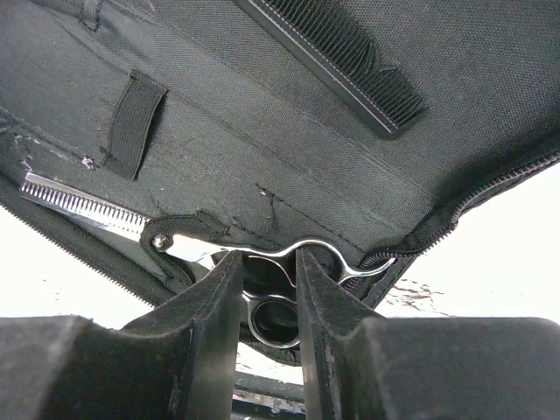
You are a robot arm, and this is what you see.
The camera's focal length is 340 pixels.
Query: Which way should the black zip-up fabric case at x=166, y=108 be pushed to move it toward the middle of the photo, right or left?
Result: right
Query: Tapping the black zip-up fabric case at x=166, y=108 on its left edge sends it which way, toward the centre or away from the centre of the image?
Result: toward the centre
